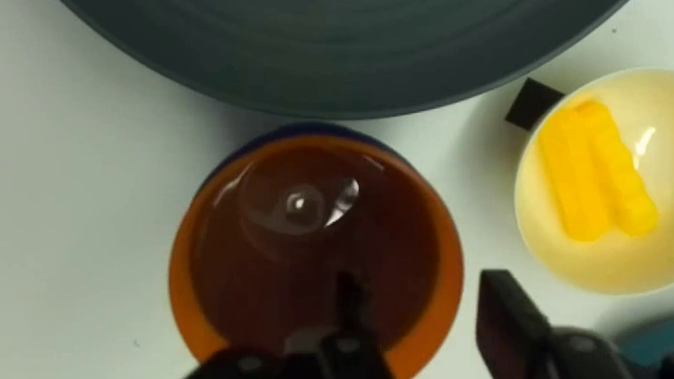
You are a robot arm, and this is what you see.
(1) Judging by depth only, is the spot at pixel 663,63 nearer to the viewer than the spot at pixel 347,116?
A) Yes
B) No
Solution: B) No
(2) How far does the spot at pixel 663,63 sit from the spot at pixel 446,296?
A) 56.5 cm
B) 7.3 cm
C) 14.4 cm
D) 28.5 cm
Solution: C) 14.4 cm
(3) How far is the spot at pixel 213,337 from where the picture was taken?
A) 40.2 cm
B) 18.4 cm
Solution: B) 18.4 cm
